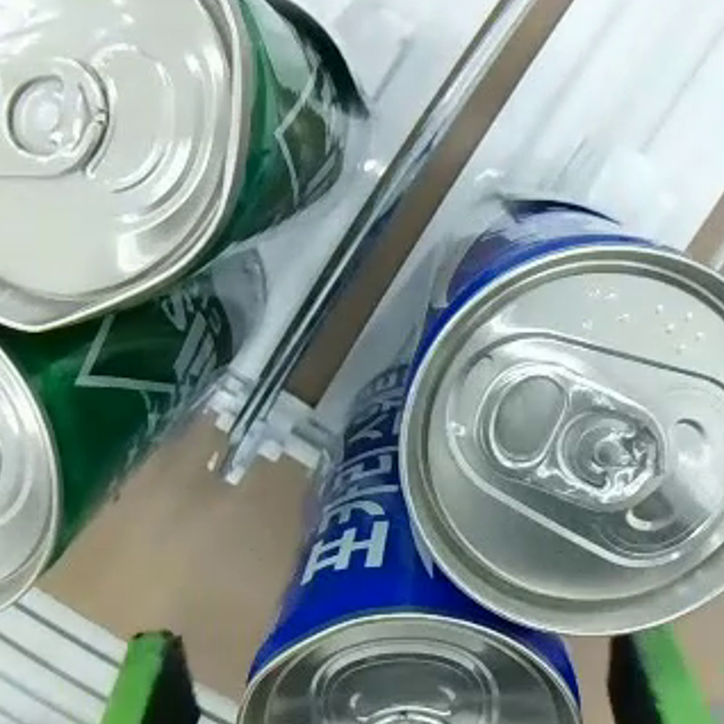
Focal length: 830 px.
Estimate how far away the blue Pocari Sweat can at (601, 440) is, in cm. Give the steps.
Actual span: about 5.0 cm
Opposite edges: (549, 630), (656, 244)
Span in pixels = sqrt((656 - 549)^2 + (630 - 244)^2) = 401 px
Distance = focal length * actual span / span in pixels = 830 * 5.0 / 401 = 10.3 cm
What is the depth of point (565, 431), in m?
0.10
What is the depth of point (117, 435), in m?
0.12
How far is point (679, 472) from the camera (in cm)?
9.8
